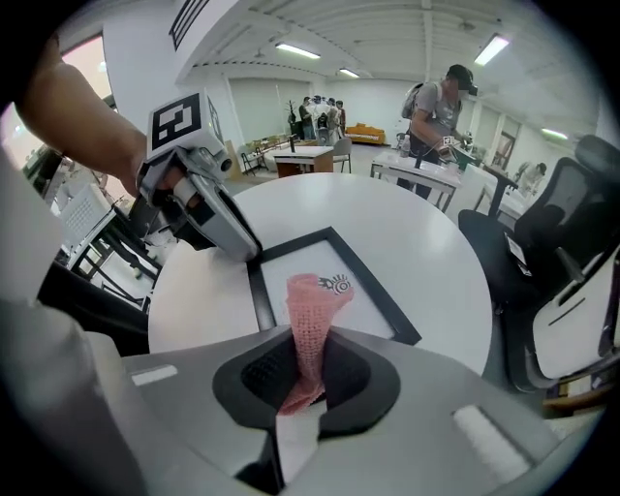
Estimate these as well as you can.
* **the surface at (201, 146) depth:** 11.0 cm
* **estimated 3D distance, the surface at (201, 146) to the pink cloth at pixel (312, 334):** 19.5 cm
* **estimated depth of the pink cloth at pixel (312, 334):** 8.0 cm
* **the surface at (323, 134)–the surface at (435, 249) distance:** 443.5 cm
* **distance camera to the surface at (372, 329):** 11.2 cm
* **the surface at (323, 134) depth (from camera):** 327.8 cm
